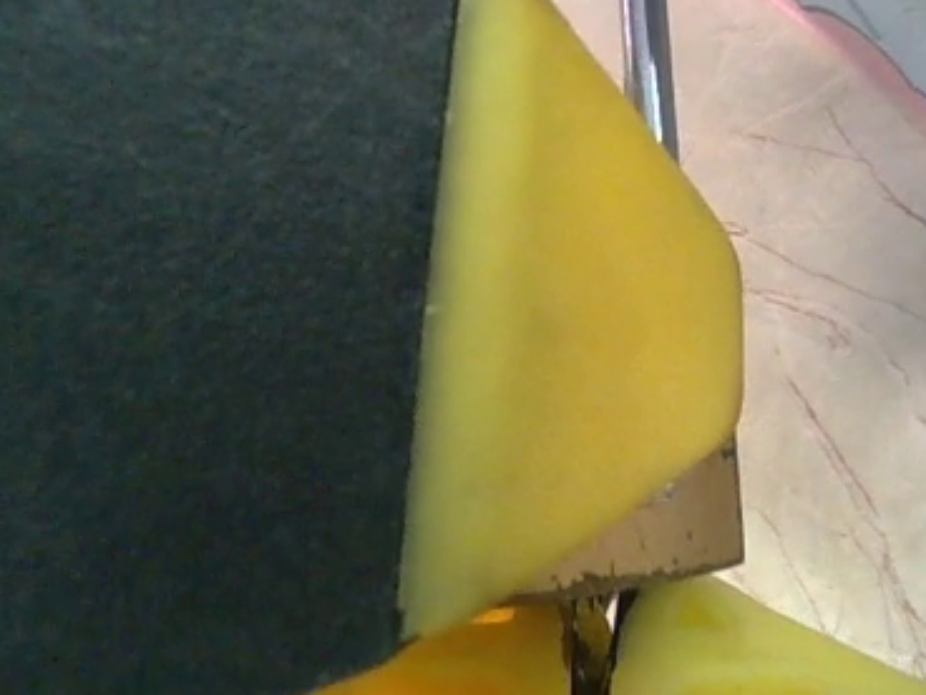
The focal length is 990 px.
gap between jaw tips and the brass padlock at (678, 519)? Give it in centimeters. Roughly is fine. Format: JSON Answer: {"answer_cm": 2}
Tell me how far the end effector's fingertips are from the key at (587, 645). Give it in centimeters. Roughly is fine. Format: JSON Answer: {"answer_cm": 2}
